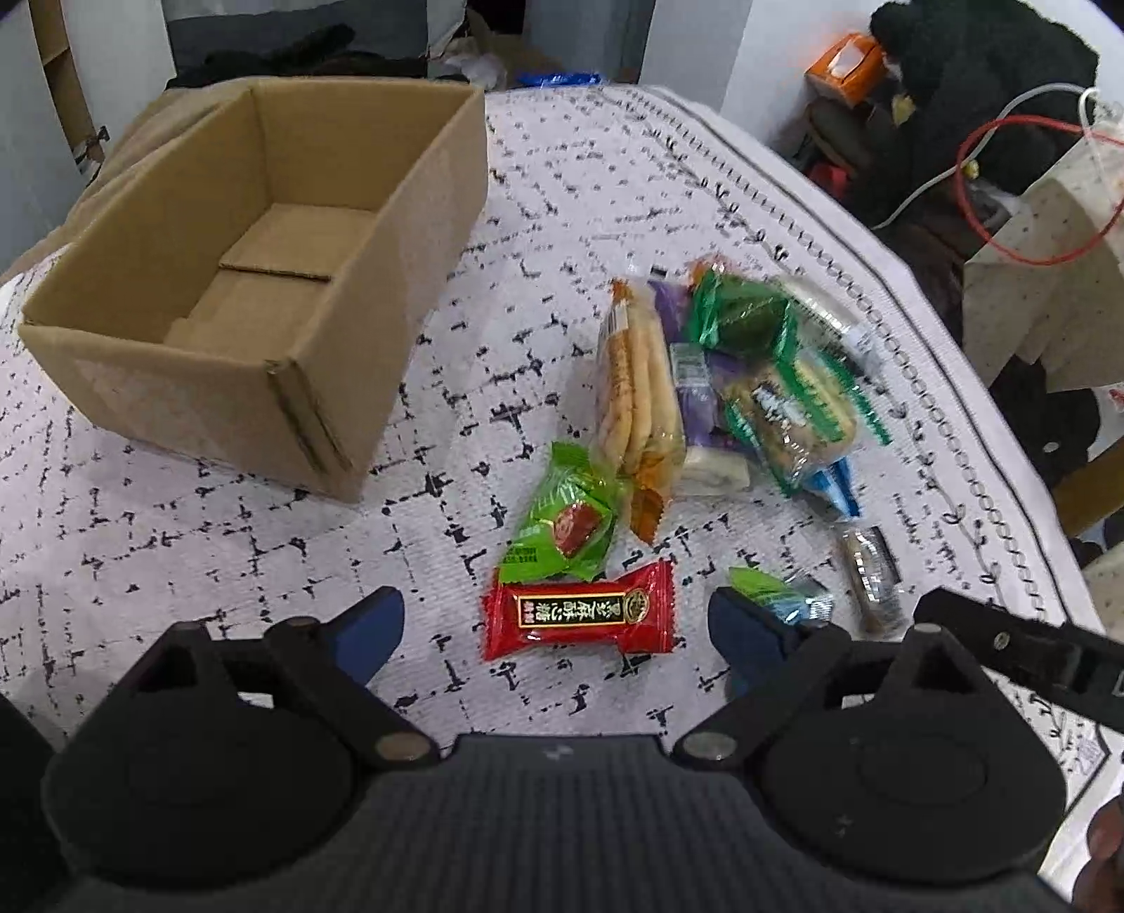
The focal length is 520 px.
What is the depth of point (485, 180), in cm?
25.1
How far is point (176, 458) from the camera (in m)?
0.199
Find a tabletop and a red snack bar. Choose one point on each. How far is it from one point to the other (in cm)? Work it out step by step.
Tabletop: pixel (176, 534), depth: about 18.2 cm
Red snack bar: pixel (580, 619), depth: about 17.1 cm
Gap in the image plane: about 17.5 cm
Depth gap = 18.2 - 17.1 = 1.1 cm
Distance = sqrt(gap in the image plane^2 + depth gap^2) = sqrt(17.5^2 + 1.1^2) = 17.5 cm
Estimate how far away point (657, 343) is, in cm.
18.5
